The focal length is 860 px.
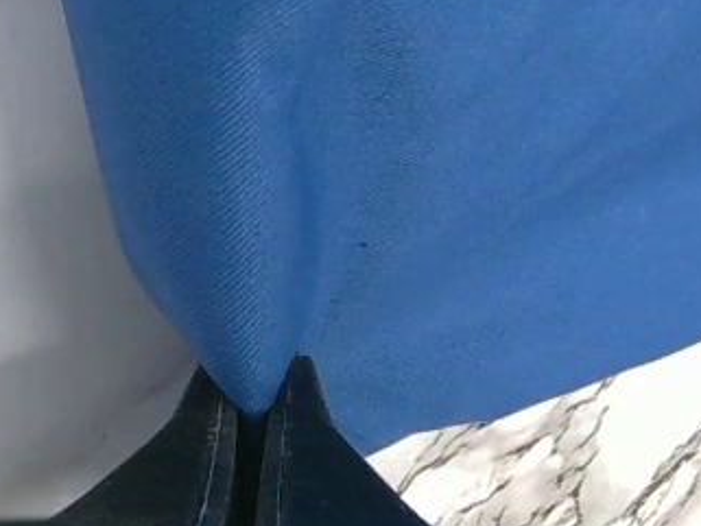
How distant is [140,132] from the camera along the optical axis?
0.393 ft

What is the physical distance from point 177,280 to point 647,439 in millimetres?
174

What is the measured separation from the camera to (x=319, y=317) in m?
0.16

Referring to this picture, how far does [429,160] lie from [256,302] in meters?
0.05

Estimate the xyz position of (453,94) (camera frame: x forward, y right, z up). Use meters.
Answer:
(0.154, 0.018, 0.030)

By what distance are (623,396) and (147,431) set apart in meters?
0.14

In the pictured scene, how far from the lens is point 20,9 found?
0.13 metres

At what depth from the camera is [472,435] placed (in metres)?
0.21

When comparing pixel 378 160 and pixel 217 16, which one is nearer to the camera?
pixel 217 16

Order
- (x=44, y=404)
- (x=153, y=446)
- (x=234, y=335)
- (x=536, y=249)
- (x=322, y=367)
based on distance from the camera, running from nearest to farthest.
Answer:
(x=153, y=446) < (x=234, y=335) < (x=44, y=404) < (x=322, y=367) < (x=536, y=249)

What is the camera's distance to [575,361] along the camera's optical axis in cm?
21.1

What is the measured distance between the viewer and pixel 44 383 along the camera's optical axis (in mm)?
143

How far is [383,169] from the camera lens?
6.07 inches

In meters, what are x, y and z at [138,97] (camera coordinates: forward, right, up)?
(0.119, -0.030, 0.023)

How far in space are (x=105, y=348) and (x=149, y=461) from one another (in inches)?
2.33

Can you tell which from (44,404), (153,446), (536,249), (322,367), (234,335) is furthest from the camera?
(536,249)

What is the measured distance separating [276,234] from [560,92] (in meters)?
0.07

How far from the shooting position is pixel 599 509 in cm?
24.2

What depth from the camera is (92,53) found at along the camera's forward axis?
0.12 m

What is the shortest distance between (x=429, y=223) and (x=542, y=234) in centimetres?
3.4

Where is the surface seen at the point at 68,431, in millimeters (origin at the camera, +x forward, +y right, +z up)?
(147, -49, -29)

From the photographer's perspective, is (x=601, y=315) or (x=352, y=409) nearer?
(x=352, y=409)
